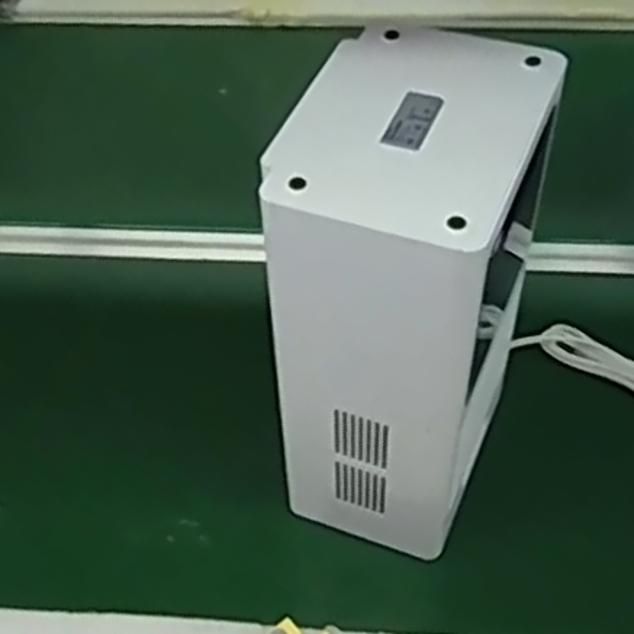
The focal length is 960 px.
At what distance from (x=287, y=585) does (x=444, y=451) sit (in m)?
0.32

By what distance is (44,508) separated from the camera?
0.95 meters

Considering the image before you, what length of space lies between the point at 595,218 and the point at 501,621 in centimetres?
52.3

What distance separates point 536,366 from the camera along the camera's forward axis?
90.3 cm

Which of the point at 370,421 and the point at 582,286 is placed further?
the point at 582,286

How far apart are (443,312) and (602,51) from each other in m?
0.76

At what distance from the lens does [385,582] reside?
89.1 centimetres

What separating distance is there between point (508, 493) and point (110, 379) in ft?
1.35

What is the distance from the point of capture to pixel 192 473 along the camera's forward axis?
0.98 metres

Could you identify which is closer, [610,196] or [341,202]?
[341,202]

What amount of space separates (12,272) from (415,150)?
0.54 meters

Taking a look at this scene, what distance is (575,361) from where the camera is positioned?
896 mm

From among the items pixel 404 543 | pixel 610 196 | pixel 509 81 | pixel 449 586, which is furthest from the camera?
pixel 610 196

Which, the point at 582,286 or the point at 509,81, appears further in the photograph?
the point at 582,286

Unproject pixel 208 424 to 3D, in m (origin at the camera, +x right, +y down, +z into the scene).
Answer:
(-0.114, 0.113, 0.993)

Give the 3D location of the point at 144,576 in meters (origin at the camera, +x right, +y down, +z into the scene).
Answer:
(-0.176, 0.265, 0.955)

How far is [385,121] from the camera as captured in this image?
592mm

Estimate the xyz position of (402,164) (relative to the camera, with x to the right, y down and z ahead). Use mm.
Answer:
(49, -88, 567)

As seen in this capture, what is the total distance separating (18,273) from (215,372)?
223 mm

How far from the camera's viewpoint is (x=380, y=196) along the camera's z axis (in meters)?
0.55

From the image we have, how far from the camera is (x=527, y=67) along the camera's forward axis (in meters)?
0.62

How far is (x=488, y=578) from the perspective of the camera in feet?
2.98

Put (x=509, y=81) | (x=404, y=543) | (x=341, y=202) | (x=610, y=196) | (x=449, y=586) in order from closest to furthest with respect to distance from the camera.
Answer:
(x=341, y=202), (x=509, y=81), (x=404, y=543), (x=449, y=586), (x=610, y=196)
